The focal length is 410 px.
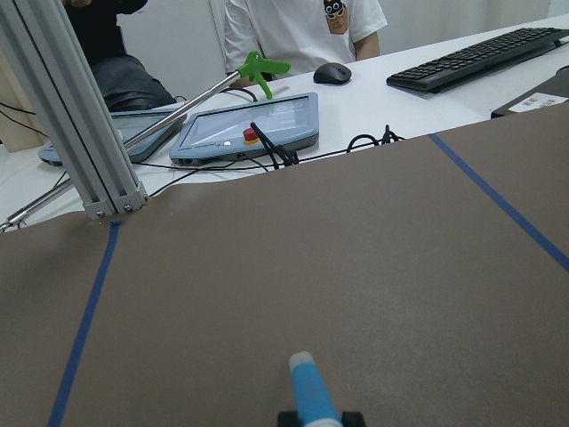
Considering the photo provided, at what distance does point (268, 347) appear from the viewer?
310 mm

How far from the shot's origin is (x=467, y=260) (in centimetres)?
34.5

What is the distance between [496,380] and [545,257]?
128 mm

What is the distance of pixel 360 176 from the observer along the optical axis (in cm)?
47.8

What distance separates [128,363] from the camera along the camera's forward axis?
1.050 feet

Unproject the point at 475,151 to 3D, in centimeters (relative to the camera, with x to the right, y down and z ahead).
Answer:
(22.2, -7.0, 47.9)

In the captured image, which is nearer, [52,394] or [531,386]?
[531,386]

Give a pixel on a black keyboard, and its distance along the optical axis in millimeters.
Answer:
[480,58], 922 millimeters

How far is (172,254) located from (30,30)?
0.248 meters

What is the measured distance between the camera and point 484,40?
1.089 metres

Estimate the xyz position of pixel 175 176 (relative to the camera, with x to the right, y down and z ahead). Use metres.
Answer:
(-0.209, -0.068, 0.787)

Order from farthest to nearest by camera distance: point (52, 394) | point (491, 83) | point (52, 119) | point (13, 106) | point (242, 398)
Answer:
point (13, 106) > point (491, 83) > point (52, 119) > point (52, 394) > point (242, 398)

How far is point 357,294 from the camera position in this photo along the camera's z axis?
335 mm

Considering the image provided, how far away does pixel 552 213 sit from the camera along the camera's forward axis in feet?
1.225

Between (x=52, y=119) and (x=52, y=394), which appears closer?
(x=52, y=394)

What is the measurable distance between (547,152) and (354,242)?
25.2cm

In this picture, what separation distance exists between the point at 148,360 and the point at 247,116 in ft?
2.168

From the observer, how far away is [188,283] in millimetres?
383
